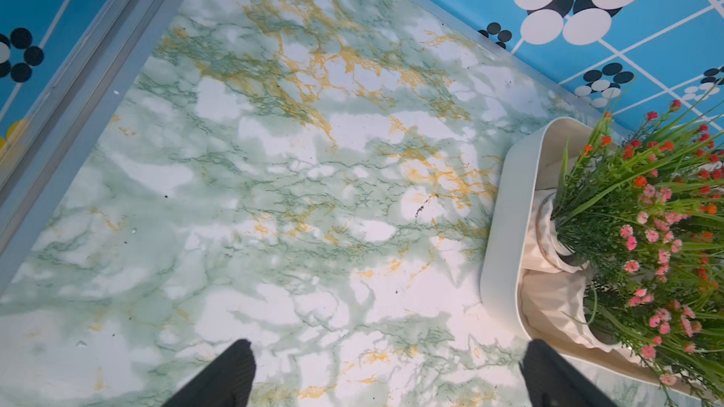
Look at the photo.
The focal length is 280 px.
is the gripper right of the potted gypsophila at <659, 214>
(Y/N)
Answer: N.
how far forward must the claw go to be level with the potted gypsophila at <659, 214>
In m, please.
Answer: 0.148 m.
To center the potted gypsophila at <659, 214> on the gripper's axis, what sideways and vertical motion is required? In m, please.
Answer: Right by 0.240 m, down by 0.036 m.
